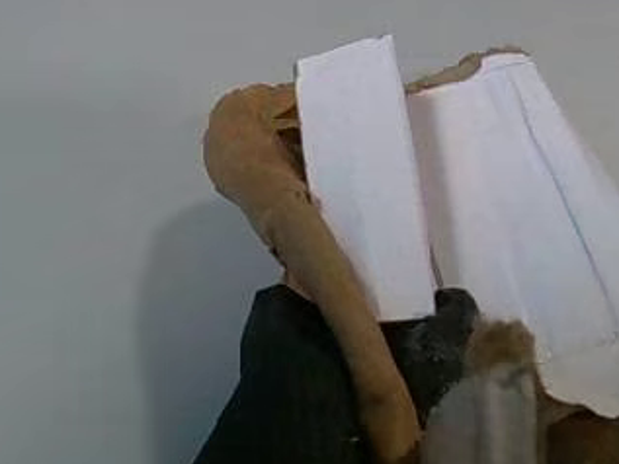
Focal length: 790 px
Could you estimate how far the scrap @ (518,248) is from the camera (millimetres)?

116 mm

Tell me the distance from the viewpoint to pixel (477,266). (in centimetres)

11.4 cm

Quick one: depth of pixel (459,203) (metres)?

0.121 m

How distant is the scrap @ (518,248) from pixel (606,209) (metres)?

0.014 m

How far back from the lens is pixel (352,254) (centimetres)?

10.0 cm

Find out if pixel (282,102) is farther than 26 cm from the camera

No

